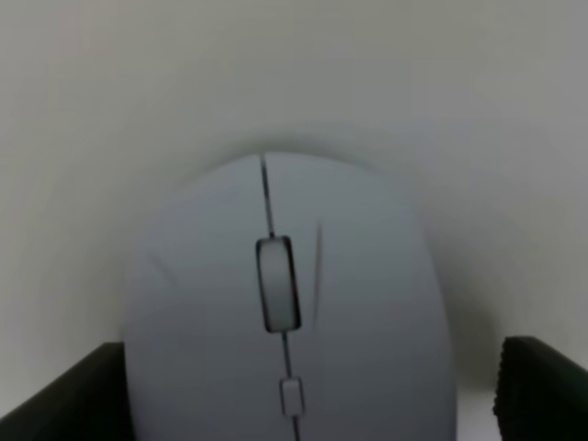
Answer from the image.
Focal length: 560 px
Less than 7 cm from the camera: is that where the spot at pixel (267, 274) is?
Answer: no
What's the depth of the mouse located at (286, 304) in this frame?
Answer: 9.9 cm
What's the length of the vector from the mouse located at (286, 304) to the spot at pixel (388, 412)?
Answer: 2.5 cm
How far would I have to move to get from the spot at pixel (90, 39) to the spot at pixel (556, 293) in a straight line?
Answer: 10.6 cm
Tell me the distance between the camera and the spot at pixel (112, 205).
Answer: 11.1 cm
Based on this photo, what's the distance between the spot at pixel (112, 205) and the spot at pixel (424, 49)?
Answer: 6.7 cm
